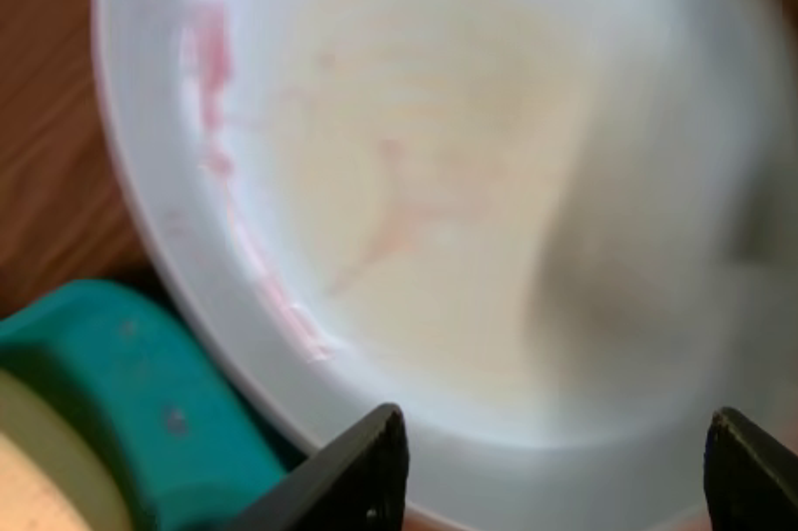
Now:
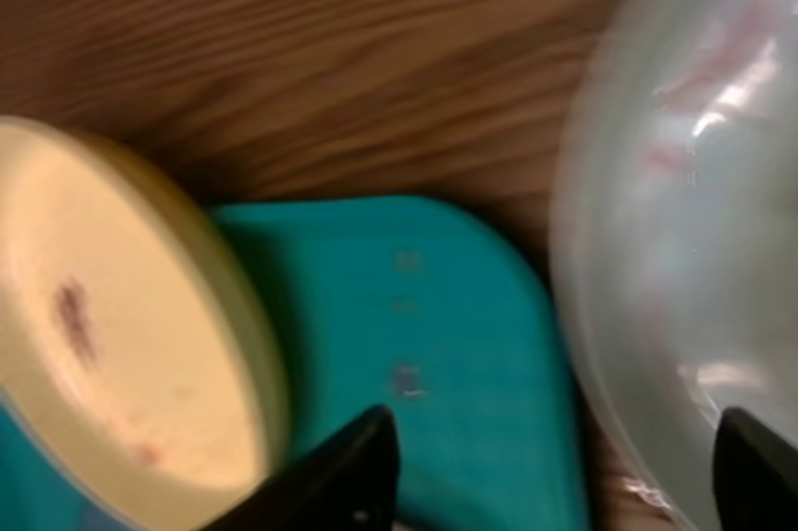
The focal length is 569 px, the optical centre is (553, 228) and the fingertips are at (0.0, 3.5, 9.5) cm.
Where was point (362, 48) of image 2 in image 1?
[22, 174]
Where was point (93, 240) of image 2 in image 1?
out of view
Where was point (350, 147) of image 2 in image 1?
[53, 255]
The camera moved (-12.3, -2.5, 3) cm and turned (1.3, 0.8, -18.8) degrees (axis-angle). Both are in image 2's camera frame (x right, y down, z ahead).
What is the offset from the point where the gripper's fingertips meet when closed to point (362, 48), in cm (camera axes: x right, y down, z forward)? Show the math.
In image 1: (22, 174)
Lens distortion: small
Without the rotation = (22, 174) rotated by (-1.3, -0.8, 18.8) degrees = (54, 16)
Disparity in x = 54 − 362 = -308 px
Pixels from centre = 54 − 553 = -499 px
Depth = (focal length × move right − pixels from centre × move ahead) / disparity = (569 × (-12.3) − (-499) × 3) / (-308) = (-6998.7 − (-1497)) / (-308) = -5501.7 / (-308) = 17.9 cm
Right of the camera = (x − centre x) × depth / focal length = (362 − 553) × 17.9 / 569 = -6.0 cm
Down from the camera = (y − centre y) × depth / focal length = (48 − 228) × 17.9 / 569 = -5.7 cm
From the fingertips = (right, down, depth) − fingertips = (-6.0, -5.7, 17.9) − (0.0, 3.5, 9.5) = (-6.0, -9.2, 8.4) cm
If I closed now, would that point be between the fingertips? no
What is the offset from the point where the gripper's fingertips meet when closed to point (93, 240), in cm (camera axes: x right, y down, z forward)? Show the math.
In image 1: out of view, so can't triangulate
Depth ≈ 22.7 cm
Right of the camera ≈ -18.6 cm
Down from the camera ≈ 0.5 cm
From the fingertips = (right, down, depth) − fingertips = (-18.6, 0.5, 22.7) − (0.0, 3.5, 9.5) = (-18.6, -3.0, 13.2) cm
If I closed now, would that point be between the fingertips? no
